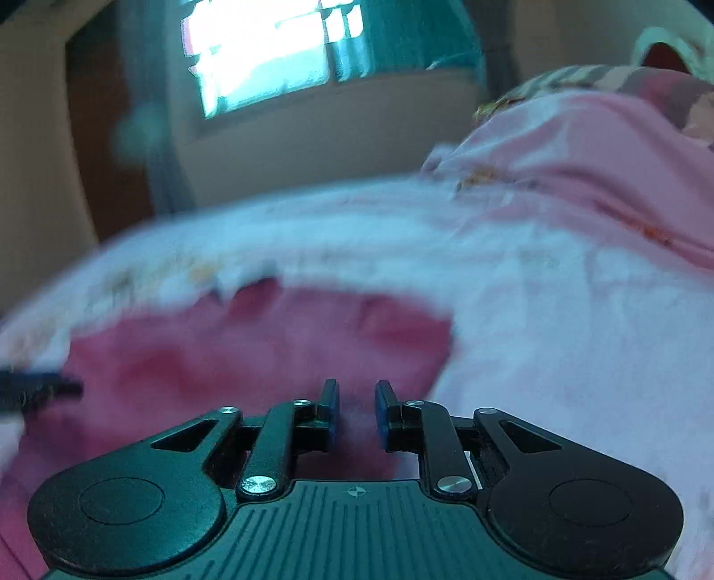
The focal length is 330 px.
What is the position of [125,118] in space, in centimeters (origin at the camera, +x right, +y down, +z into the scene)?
(-146.7, -121.7, 147.7)

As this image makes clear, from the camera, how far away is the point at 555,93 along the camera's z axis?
378mm

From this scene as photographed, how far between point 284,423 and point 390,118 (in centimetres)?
161.0

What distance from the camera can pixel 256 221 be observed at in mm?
677

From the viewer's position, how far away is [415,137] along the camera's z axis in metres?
1.405

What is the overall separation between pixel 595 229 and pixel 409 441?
1.234ft

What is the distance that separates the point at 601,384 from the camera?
151 mm

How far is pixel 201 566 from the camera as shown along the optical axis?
34 millimetres

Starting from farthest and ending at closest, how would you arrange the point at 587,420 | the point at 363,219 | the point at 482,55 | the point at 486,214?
the point at 482,55 > the point at 363,219 > the point at 486,214 > the point at 587,420

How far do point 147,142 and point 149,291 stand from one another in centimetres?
163.0

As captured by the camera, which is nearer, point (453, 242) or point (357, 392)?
point (357, 392)

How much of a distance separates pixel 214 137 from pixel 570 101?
5.724 ft

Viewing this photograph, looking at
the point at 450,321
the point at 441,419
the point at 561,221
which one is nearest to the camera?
the point at 441,419

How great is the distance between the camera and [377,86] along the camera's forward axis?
132.2 cm

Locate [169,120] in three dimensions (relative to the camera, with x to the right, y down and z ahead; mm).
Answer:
(-1086, -1105, 1491)

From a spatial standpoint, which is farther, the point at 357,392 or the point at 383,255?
the point at 383,255

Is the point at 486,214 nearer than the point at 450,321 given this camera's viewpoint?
No

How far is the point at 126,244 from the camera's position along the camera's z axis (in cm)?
88.0

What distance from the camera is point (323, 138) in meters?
1.475

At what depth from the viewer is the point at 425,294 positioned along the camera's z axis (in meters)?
0.275

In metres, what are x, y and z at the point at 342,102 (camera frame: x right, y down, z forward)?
(-0.057, -0.996, 1.384)

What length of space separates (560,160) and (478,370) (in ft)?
1.173

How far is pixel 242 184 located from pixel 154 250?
110.1 centimetres
